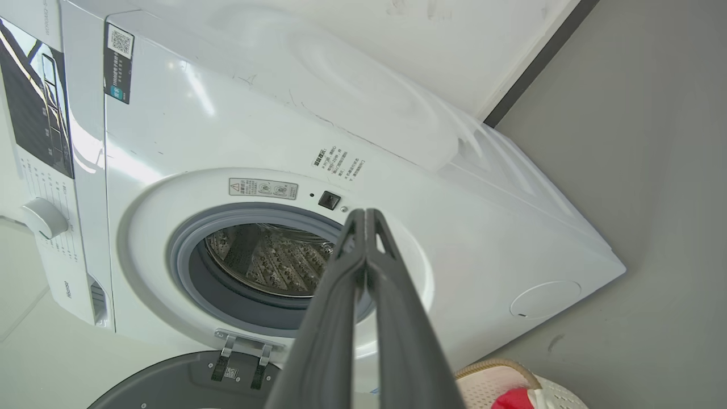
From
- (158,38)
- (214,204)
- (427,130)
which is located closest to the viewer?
(158,38)

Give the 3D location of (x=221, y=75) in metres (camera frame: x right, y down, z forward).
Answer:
(-0.123, -0.111, 0.243)

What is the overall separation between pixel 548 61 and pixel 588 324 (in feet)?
2.27

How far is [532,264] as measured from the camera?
1.297 ft

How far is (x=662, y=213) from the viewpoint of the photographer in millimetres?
415

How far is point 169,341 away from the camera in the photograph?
0.55 metres

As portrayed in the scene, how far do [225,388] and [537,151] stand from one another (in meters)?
0.87

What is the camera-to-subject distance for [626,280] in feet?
1.40

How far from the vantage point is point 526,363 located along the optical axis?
0.52 m

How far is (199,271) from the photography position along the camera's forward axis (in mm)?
481

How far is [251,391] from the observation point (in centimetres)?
52.2

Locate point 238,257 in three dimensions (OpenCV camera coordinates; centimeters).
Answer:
(-31.7, 14.2, 71.4)

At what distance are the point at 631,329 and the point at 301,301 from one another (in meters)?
0.58

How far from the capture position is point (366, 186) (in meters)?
0.31

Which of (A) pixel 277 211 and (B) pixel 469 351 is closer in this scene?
(A) pixel 277 211

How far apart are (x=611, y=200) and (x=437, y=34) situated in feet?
1.87

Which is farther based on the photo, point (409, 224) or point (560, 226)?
point (560, 226)

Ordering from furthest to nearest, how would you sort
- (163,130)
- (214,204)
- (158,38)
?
(214,204)
(163,130)
(158,38)

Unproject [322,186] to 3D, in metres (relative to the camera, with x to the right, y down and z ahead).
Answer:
(-0.048, -0.018, 0.336)

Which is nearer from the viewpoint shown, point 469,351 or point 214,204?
point 214,204

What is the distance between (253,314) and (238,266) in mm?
176

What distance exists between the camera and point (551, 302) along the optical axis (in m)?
0.46

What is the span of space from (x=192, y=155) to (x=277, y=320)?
15.76 inches
